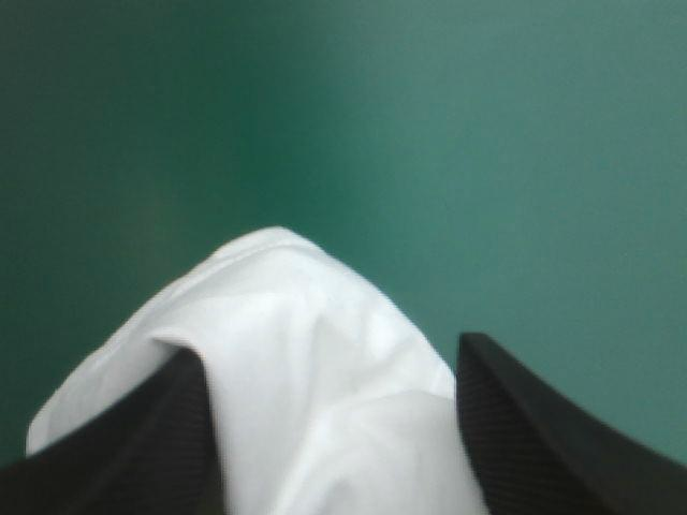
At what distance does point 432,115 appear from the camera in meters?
0.201

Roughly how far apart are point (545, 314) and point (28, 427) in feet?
0.578

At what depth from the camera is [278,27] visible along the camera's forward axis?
0.743 ft

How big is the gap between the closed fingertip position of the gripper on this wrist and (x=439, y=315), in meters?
0.064

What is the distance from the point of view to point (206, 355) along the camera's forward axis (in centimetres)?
10.6

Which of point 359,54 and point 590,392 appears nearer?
point 590,392

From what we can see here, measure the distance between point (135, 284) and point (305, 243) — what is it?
0.064m

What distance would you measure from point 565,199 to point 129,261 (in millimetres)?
158

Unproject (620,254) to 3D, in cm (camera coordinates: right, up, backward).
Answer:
(9.1, -0.8, -17.4)

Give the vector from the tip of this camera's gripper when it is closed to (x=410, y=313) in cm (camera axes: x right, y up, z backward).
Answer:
(2.2, 0.4, -5.7)

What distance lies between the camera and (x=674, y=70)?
0.632 feet

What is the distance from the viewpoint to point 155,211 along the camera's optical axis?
0.204 metres

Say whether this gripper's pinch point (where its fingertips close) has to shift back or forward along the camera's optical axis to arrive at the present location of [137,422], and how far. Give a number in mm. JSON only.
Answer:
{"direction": "back", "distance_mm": 39}

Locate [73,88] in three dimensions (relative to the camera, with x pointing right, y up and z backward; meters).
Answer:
(-0.114, 0.062, -0.231)

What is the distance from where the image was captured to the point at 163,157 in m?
0.213

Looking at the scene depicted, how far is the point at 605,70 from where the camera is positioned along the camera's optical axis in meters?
0.197

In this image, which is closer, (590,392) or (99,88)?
(590,392)

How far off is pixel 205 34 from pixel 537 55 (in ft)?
0.449

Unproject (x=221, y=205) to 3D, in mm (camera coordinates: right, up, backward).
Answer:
(-44, 10, -202)

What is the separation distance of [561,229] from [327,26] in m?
0.124

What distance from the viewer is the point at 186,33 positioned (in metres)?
0.233

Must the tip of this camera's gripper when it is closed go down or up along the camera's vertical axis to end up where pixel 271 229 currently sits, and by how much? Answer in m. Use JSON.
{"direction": "up", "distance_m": 0.032}

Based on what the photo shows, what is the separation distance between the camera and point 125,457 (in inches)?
2.79

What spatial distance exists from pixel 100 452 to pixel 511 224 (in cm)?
14.7

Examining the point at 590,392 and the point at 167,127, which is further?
the point at 167,127

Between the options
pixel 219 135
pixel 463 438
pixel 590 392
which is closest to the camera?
pixel 463 438

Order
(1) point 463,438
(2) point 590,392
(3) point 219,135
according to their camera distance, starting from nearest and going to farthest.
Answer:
1. (1) point 463,438
2. (2) point 590,392
3. (3) point 219,135
